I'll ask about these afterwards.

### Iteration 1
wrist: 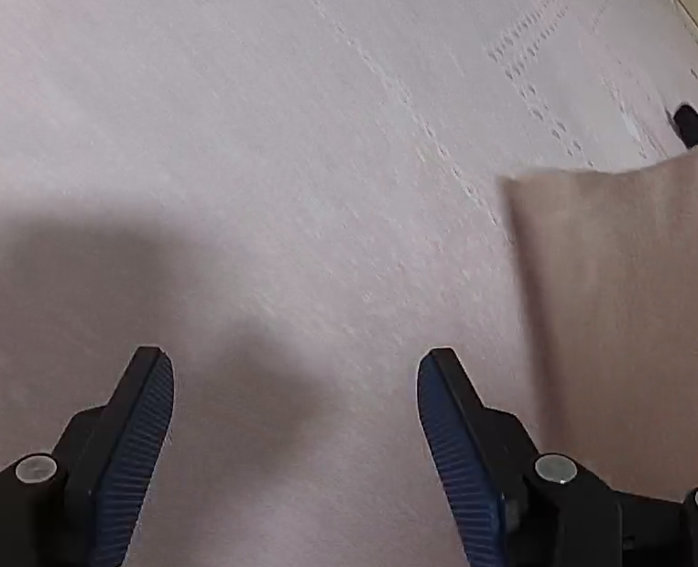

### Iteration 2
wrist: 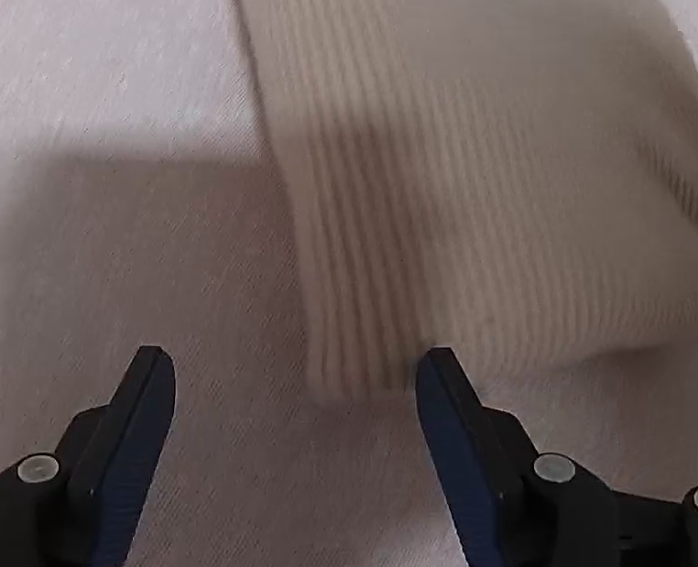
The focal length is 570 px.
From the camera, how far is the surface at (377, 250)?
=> 5.3 inches
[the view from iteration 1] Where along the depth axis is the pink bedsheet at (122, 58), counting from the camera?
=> 11.1 inches
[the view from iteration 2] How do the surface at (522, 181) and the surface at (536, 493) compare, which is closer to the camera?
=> the surface at (536, 493)
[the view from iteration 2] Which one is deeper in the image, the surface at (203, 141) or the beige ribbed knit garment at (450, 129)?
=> the surface at (203, 141)
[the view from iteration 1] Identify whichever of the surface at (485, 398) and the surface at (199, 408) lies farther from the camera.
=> the surface at (485, 398)
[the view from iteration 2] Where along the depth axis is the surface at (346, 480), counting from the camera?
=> 5.7 inches
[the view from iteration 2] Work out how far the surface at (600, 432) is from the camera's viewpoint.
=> 7.0 inches
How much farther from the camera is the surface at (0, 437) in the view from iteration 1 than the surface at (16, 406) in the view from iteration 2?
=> 2.0 inches
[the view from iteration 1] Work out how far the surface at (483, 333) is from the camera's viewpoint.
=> 12.5 inches
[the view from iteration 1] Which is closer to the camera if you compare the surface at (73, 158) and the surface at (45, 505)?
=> the surface at (45, 505)
